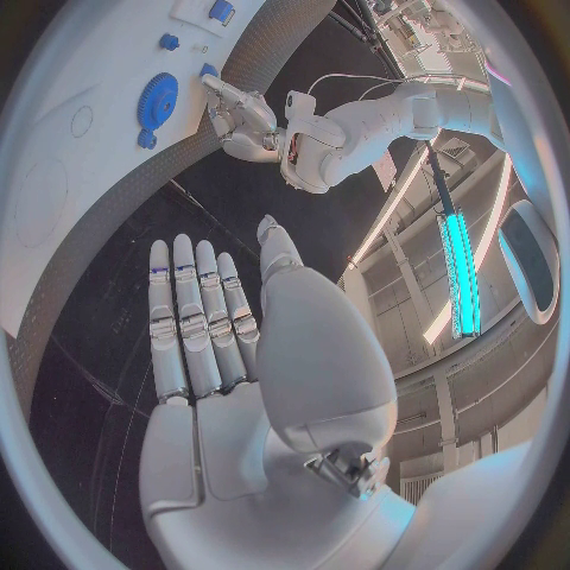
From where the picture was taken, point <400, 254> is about 2.06 metres away.
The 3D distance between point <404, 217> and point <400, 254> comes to 0.79 metres.
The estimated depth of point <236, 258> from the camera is 0.89 metres.
